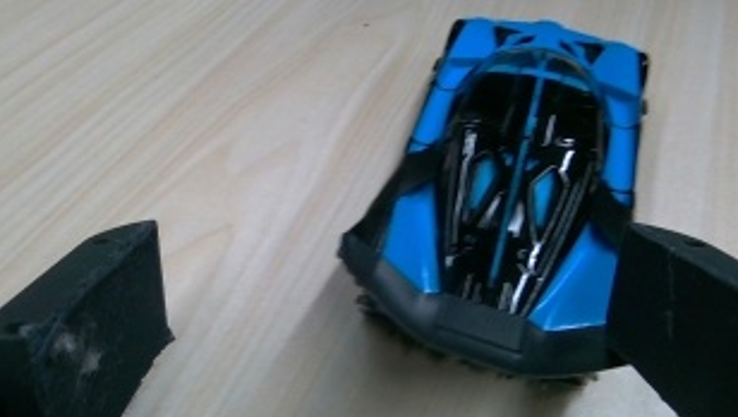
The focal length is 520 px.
point 569,56 distance from viewpoint	5.7 inches
distance from camera to point 209,27	9.2 inches
point 700,137 vs point 434,319 closest	Point 434,319
deeper object, point 183,375 vs point 44,281	Point 183,375
